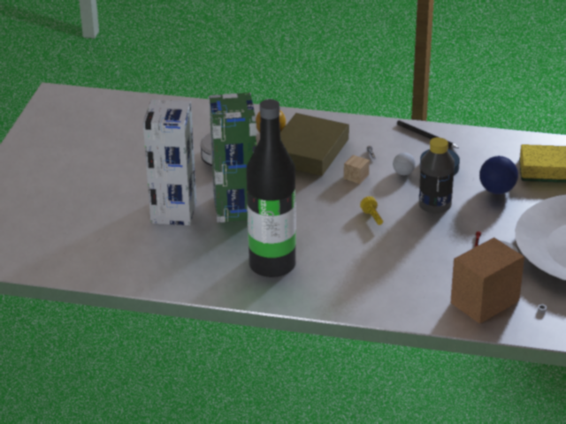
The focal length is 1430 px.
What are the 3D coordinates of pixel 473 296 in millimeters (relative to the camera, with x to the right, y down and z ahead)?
(290, 128, 2181)

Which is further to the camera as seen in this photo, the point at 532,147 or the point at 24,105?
the point at 24,105

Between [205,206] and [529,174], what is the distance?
56.6 centimetres

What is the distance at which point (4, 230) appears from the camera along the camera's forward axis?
2402 mm

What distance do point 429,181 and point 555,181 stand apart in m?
0.253

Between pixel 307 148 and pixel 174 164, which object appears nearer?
pixel 174 164

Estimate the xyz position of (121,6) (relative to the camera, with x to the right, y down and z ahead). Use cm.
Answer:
(-53.8, -68.5, 477.8)

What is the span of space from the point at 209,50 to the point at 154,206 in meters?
2.196

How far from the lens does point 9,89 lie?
171.21 inches

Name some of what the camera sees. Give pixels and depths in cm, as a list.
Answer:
- cube (356, 169): 248.8 cm
- bottle (436, 177): 238.8 cm

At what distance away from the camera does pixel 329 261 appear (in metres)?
2.327

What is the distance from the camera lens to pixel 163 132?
2.304 meters

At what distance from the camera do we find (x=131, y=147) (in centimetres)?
260.6

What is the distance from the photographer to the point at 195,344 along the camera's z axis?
339.1cm

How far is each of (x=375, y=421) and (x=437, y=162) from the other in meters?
0.966

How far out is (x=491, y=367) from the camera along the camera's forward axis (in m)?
3.314

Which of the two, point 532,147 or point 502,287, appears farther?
point 532,147

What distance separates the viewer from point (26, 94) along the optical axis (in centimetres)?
432.7
